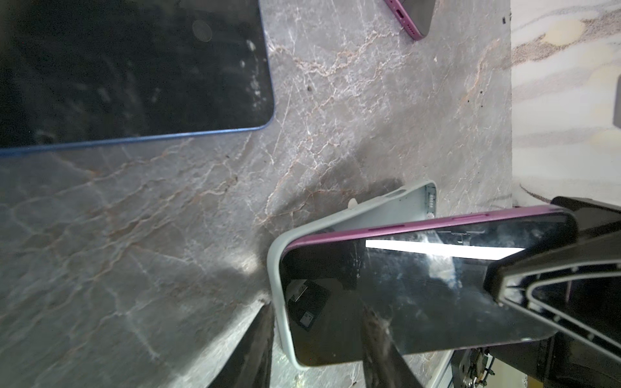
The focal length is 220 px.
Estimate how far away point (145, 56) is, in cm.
7.2
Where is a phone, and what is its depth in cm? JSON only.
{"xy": [410, 270], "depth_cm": 10.6}
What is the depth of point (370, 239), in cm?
10.4
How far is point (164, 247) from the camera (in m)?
0.09
